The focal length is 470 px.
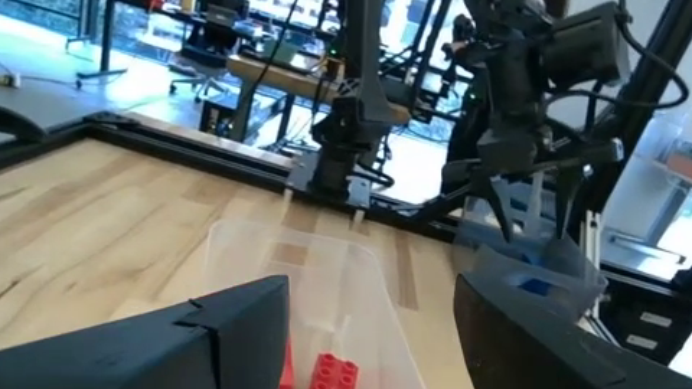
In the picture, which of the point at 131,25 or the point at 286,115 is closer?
the point at 286,115

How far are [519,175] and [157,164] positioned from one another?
481mm

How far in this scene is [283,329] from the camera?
0.309ft

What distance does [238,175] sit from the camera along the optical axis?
0.693m

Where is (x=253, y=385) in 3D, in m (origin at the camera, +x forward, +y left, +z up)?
(0.073, 0.015, -0.031)

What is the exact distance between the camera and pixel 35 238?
417mm

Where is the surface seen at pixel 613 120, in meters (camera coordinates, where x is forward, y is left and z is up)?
(0.635, -0.356, 0.099)

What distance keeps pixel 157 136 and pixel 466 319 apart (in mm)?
723

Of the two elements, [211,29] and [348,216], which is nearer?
[348,216]

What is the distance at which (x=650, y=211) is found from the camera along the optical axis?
12.136 feet

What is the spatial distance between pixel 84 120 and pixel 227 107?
197.6cm

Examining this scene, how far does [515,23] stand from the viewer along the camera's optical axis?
19.19 inches

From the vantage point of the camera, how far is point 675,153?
357.1 cm

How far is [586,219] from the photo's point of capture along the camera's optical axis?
673mm

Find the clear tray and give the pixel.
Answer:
(368, 268)

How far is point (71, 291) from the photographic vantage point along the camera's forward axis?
36.6 centimetres

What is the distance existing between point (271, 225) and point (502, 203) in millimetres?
278

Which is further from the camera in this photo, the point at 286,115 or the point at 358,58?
the point at 286,115
